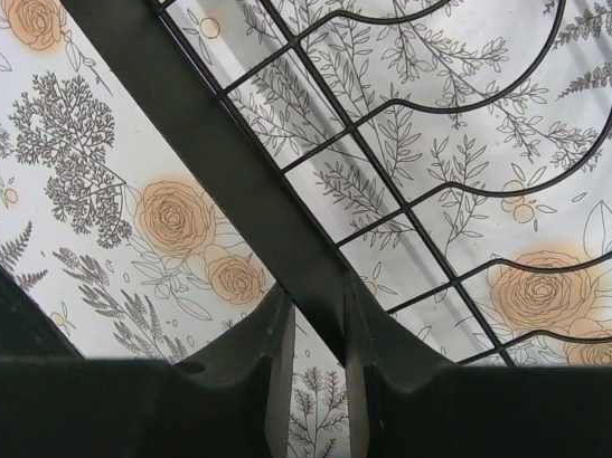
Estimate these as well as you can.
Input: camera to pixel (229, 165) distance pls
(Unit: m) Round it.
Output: 0.14 meters
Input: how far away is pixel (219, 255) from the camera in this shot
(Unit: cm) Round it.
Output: 22 centimeters
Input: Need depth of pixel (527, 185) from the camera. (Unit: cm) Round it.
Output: 17 centimeters
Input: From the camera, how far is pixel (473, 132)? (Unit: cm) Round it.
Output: 17 centimeters
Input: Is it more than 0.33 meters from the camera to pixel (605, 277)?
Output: nope
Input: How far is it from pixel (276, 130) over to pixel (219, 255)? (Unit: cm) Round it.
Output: 7 centimeters
